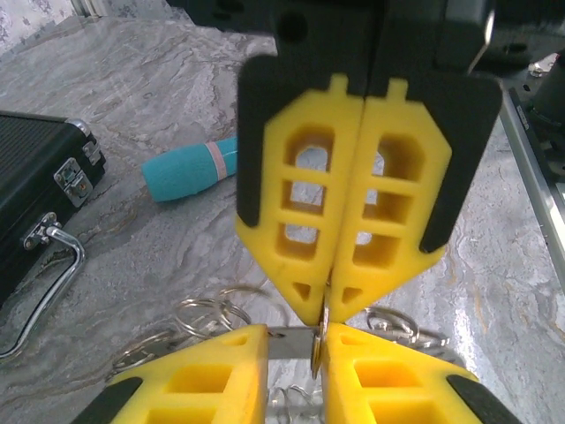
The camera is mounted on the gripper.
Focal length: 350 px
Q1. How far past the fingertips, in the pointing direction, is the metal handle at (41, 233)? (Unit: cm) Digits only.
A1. 16.8

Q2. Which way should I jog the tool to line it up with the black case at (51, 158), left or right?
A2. left

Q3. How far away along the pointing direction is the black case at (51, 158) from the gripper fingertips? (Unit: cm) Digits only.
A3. 20.5

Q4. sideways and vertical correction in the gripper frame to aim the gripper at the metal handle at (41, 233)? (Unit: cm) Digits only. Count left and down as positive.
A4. [19.8, 6.1]

